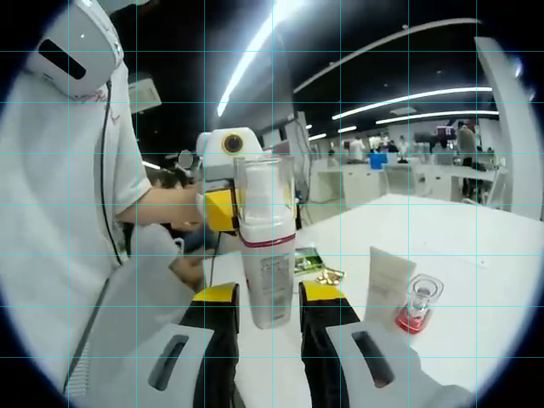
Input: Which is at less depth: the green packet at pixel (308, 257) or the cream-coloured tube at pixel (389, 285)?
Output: the cream-coloured tube
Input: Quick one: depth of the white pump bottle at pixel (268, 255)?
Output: around 90 millimeters
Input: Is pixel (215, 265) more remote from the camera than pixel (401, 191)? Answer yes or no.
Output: no
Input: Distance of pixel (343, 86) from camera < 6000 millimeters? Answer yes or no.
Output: yes
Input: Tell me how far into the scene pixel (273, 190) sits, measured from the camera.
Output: around 92 millimeters
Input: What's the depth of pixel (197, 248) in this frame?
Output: around 1566 millimeters
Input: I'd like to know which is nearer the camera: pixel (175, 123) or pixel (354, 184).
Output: pixel (354, 184)
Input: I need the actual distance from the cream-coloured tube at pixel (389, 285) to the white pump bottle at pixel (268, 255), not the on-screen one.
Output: around 152 millimeters
